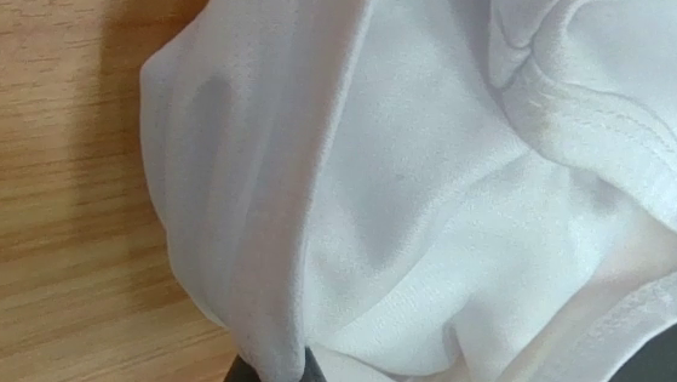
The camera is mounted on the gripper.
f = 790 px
Given the spot at (573,144) and the spot at (345,29), return the one closer to the camera. the spot at (345,29)
Given the spot at (625,308) and the spot at (394,178), return the one closer to the camera. the spot at (394,178)
Given the spot at (305,138) and the spot at (144,241), return the one closer to the camera. the spot at (305,138)
How far from the camera would you say the spot at (242,332) is? Give it in centimeters. approximately 12.0 cm
